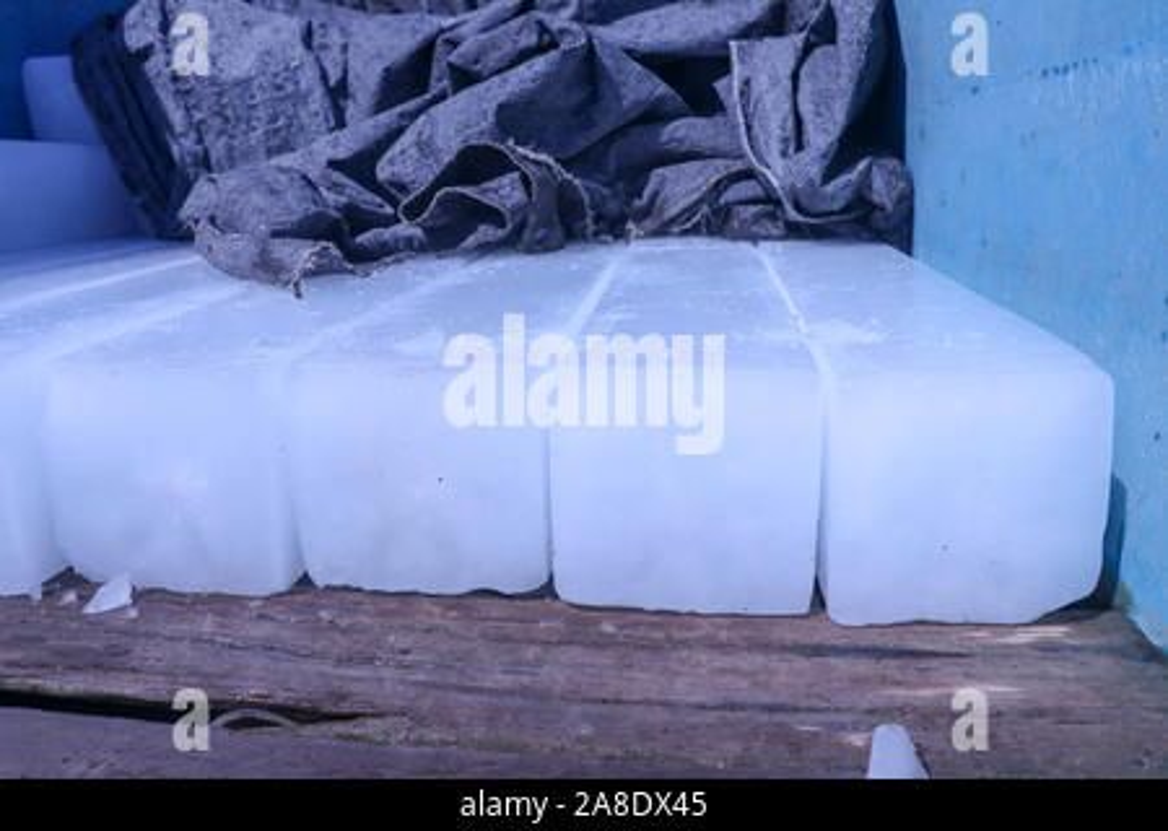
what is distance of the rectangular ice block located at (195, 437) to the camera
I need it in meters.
1.19
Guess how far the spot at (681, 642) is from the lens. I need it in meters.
1.12
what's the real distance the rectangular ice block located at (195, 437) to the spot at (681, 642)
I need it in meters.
0.57
